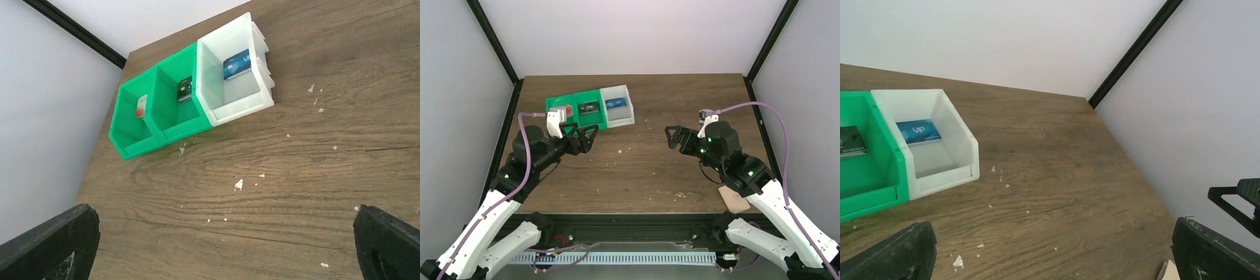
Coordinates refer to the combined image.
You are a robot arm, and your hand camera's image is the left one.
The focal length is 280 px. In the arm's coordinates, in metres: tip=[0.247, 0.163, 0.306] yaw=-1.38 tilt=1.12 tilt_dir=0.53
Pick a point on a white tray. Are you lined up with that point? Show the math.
White tray: at (241, 105)
Where the gripper would land if it went straight down: (378, 277)
Gap right in the picture ≈ -0.134 m
Gap up in the picture ≈ 0.257 m
Picture right, in the arm's axes = (cos(yaw), sin(yaw)) = (cos(-1.38), sin(-1.38)) = (0.190, -0.982)
Picture up, in the arm's axes = (-sin(yaw), cos(yaw)) = (0.982, 0.190)
Move = gap right × picture right + gap up × picture up = -0.134 × (0.190, -0.982) + 0.257 × (0.982, 0.190) = (0.227, 0.180) m
Goal = tip + move = (0.247, 0.163) + (0.227, 0.180) = (0.474, 0.343) m
Distance to move = √(0.227² + 0.180²) = 0.290 m
Lined up (within 0.02 m)? 0.290 ≥ 0.02, so no
